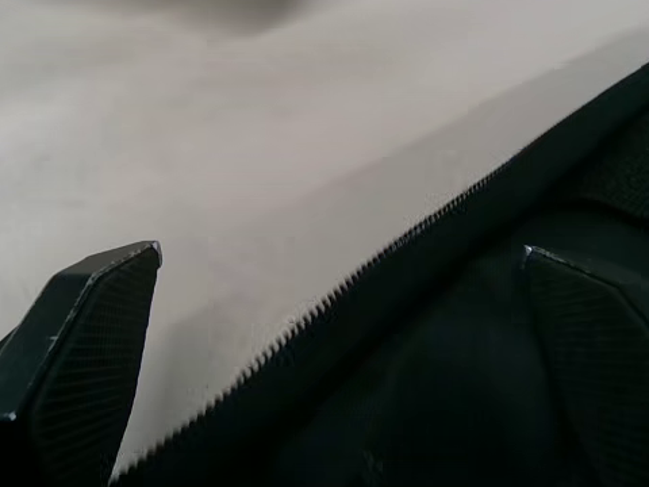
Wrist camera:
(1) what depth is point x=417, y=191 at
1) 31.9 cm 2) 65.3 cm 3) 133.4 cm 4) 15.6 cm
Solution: 4
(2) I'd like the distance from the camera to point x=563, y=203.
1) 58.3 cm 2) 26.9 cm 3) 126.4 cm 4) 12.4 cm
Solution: 4
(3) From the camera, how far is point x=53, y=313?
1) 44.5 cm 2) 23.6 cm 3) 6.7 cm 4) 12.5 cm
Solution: 3
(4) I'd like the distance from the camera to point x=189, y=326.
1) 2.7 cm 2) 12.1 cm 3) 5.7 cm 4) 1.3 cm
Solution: 2
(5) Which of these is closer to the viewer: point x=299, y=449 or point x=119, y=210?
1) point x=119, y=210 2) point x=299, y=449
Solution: 2
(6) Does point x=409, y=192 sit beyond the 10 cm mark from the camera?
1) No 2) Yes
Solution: 2
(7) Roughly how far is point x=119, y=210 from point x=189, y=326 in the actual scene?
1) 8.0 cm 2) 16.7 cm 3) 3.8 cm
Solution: 3
